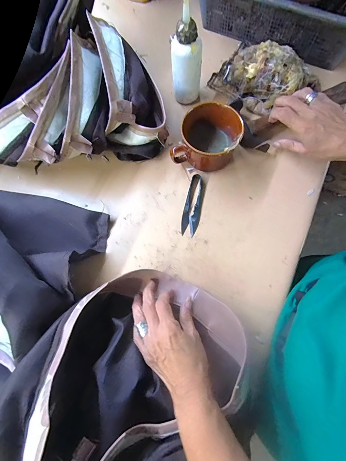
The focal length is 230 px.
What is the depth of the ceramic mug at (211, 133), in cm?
36.2
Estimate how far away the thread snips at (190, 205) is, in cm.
36.9
